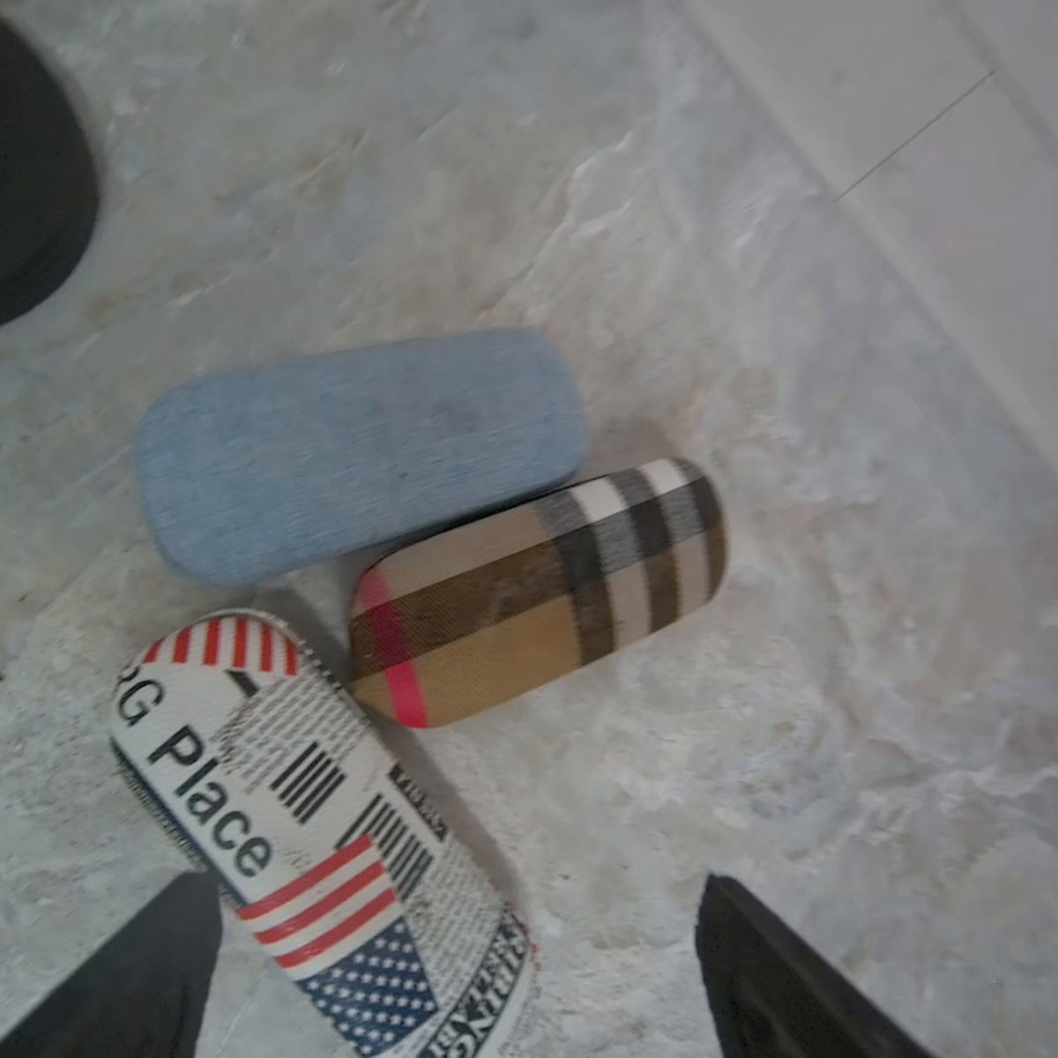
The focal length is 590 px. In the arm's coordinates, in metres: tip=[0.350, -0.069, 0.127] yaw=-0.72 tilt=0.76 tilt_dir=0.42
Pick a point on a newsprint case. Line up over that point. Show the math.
Newsprint case: at (319, 823)
Spot straight below the gripper: (355, 800)
Error right in the picture ≈ -0.010 m
Error up in the picture ≈ -0.005 m
Picture right, in the arm's axes = (cos(yaw), sin(yaw)) = (cos(-0.72), sin(-0.72)) = (0.752, -0.659)
Picture up, in the arm's axes = (-sin(yaw), cos(yaw)) = (0.659, 0.752)
Move = error right · picture right + error up · picture up = -0.010 · (0.752, -0.659) + (-0.005) · (0.659, 0.752) = (-0.011, 0.003) m
New position = tip + move = (0.350, -0.069) + (-0.011, 0.003) = (0.339, -0.066) m
Length of the move = √((-0.011)² + 0.003²) = 0.011 m
Lined up before moving (within 0.02 m)? 0.011 < 0.02, so yes
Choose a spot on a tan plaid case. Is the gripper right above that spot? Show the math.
Tan plaid case: at (537, 595)
Spot straight below the gripper: (355, 800)
Error right in the picture ≈ 0.058 m
Error up in the picture ≈ 0.059 m
Picture right, in the arm's axes = (cos(yaw), sin(yaw)) = (cos(-0.72), sin(-0.72)) = (0.752, -0.659)
Picture up, in the arm's axes = (-sin(yaw), cos(yaw)) = (0.659, 0.752)
Move = error right · picture right + error up · picture up = 0.058 · (0.752, -0.659) + 0.059 · (0.659, 0.752) = (0.082, 0.006) m
New position = tip + move = (0.350, -0.069) + (0.082, 0.006) = (0.432, -0.063) m
Length of the move = √(0.082² + 0.006²) = 0.082 m
Lined up (within 0.02 m)? 0.082 ≥ 0.02, so no
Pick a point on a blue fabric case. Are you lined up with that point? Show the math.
Blue fabric case: at (365, 455)
Spot straight below the gripper: (355, 800)
Error right in the picture ≈ -0.001 m
Error up in the picture ≈ 0.099 m
Picture right, in the arm's axes = (cos(yaw), sin(yaw)) = (cos(-0.72), sin(-0.72)) = (0.752, -0.659)
Picture up, in the arm's axes = (-sin(yaw), cos(yaw)) = (0.659, 0.752)
Move = error right · picture right + error up · picture up = -0.001 · (0.752, -0.659) + 0.099 · (0.659, 0.752) = (0.064, 0.075) m
New position = tip + move = (0.350, -0.069) + (0.064, 0.075) = (0.414, 0.006) m
Length of the move = √(0.064² + 0.075²) = 0.099 m
Lined up (within 0.02 m)? 0.099 ≥ 0.02, so no
